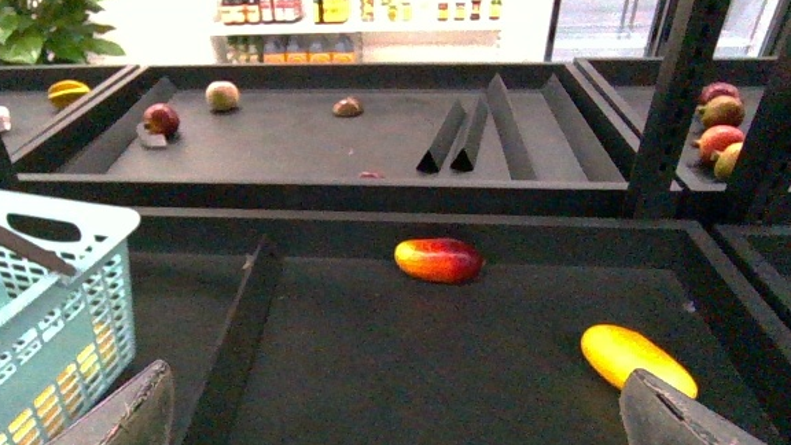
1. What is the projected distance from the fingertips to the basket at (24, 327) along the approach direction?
27.8 cm
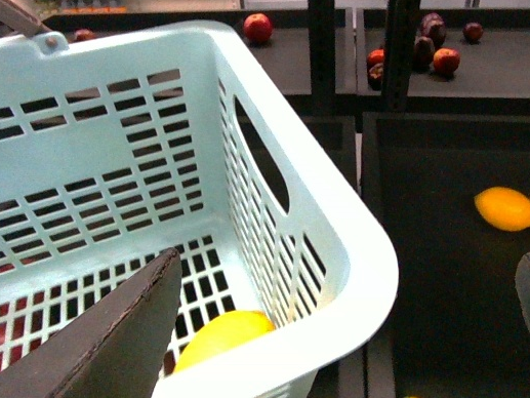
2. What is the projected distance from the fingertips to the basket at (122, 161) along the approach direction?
21.6 cm
